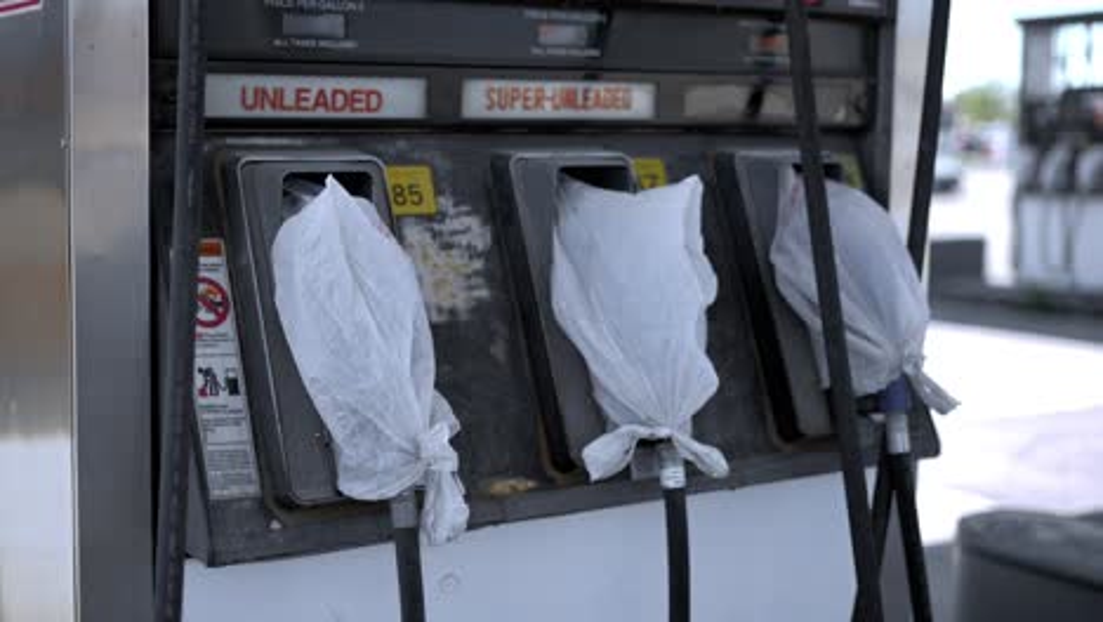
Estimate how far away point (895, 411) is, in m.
3.003
